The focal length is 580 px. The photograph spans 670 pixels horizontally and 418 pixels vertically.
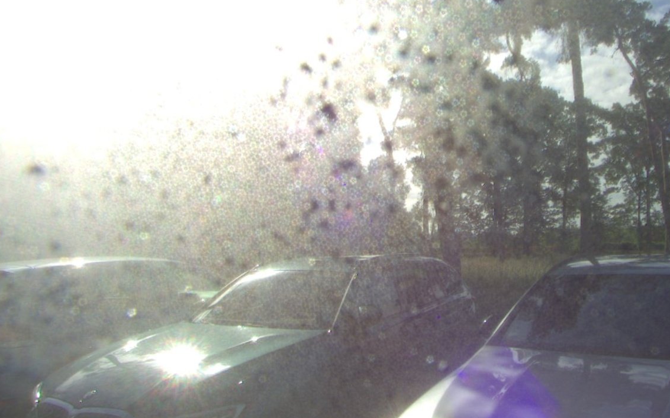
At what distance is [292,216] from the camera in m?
27.9

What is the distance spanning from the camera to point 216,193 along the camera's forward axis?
87.0 feet

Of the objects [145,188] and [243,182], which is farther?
[145,188]

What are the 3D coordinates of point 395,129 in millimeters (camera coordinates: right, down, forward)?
(1045, -1296, 9952)

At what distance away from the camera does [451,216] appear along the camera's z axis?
1412 centimetres

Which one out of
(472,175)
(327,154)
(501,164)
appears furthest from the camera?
(501,164)

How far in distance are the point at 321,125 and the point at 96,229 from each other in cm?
5835

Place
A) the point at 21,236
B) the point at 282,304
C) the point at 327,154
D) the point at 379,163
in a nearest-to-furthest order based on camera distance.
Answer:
the point at 282,304 < the point at 379,163 < the point at 327,154 < the point at 21,236

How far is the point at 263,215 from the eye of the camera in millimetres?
27572

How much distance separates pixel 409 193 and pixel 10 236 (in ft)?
194

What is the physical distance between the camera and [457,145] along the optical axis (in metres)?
10.00

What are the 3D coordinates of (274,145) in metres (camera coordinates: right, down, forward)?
(-0.88, -0.92, 8.97)

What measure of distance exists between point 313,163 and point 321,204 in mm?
2501

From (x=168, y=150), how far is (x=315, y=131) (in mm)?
17404

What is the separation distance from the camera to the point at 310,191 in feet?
86.7

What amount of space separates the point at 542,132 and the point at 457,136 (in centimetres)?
296

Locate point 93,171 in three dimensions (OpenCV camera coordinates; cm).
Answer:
(-1172, -171, 3011)

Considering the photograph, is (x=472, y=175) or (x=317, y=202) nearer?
(x=472, y=175)

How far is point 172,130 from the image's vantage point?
25271 mm

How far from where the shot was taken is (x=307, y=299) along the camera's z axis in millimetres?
5697

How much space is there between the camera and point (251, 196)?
2674 cm

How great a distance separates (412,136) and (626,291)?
6.58m

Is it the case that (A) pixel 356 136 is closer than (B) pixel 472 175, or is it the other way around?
(B) pixel 472 175
